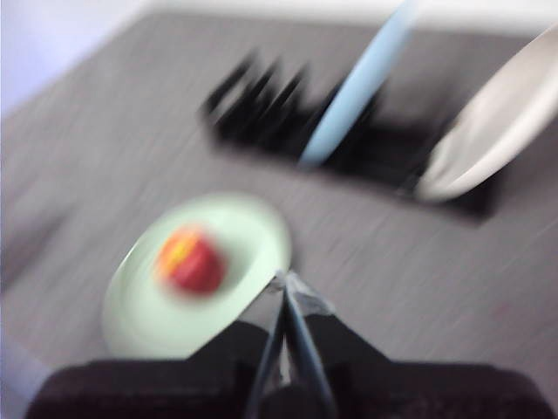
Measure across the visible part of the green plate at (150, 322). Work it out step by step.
Actual span ≈ 24.9 cm
Edge pixels: (110, 351), (265, 203)
Span in the image = √((265 - 110)² + (351 - 203)²) = 214 px
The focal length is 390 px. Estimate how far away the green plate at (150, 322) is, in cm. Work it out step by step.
Distance from the camera = focal length · actual span / span in the image = 390 · 24.9 / 214 = 45.4 cm
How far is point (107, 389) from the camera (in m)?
0.053
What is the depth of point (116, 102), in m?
0.766
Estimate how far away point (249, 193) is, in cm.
54.8
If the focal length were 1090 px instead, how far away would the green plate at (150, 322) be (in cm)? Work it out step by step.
Distance from the camera = focal length · actual span / span in the image = 1090 · 24.9 / 214 = 126.8 cm
